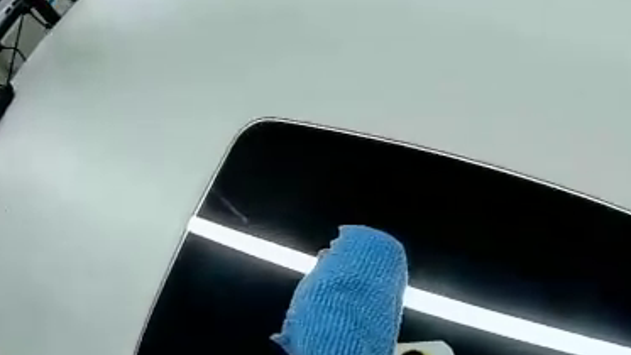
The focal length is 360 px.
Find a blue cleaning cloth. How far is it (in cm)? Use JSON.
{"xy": [342, 322], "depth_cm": 10.2}
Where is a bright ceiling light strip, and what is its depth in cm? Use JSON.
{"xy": [493, 322], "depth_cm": 12.4}
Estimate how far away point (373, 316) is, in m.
0.106
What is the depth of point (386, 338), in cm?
10.6
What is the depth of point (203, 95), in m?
0.216
